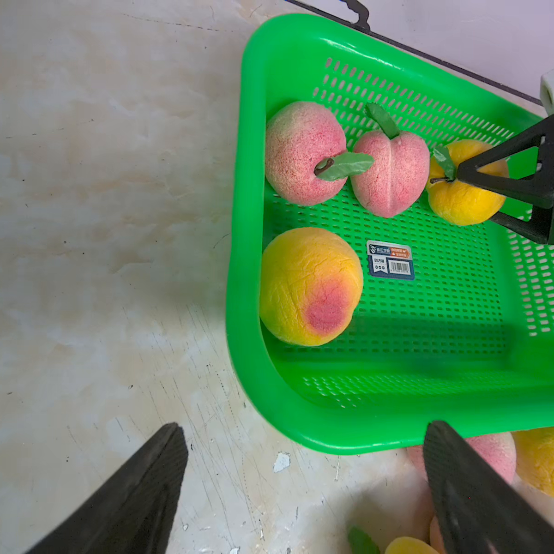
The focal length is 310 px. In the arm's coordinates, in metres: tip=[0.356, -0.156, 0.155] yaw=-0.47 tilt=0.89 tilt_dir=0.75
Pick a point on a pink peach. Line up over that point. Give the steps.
Pink peach: pixel (305, 133)
Going straight down, the gripper lands at: (221, 411)
Gap right in the image ~ 0.029 m
Gap up in the image ~ 0.171 m
Image right, in the arm's axes = (cos(yaw), sin(yaw)) = (cos(-0.47), sin(-0.47)) = (0.892, -0.453)
Image up, in the arm's axes = (-sin(yaw), cos(yaw)) = (0.453, 0.892)
Move = gap right * image right + gap up * image up = 0.029 * (0.892, -0.453) + 0.171 * (0.453, 0.892) = (0.103, 0.139) m
Goal = tip + move = (0.356, -0.156) + (0.103, 0.139) = (0.459, -0.017) m
Length of the move = sqrt(0.103**2 + 0.139**2) = 0.173 m
Lined up before the move (within 0.02 m)? 0.173 >= 0.02, so no
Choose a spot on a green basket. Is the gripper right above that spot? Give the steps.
Green basket: pixel (502, 343)
Going straight down, the gripper lands at: (221, 411)
Gap right in the image ~ 0.297 m
Gap up in the image ~ 0.058 m
Image right, in the arm's axes = (cos(yaw), sin(yaw)) = (cos(-0.47), sin(-0.47)) = (0.892, -0.453)
Image up, in the arm's axes = (-sin(yaw), cos(yaw)) = (0.453, 0.892)
Move = gap right * image right + gap up * image up = 0.297 * (0.892, -0.453) + 0.058 * (0.453, 0.892) = (0.291, -0.083) m
Goal = tip + move = (0.356, -0.156) + (0.291, -0.083) = (0.647, -0.239) m
Length of the move = sqrt(0.291**2 + (-0.083)**2) = 0.303 m
Lined up (within 0.02 m)? 0.303 >= 0.02, so no
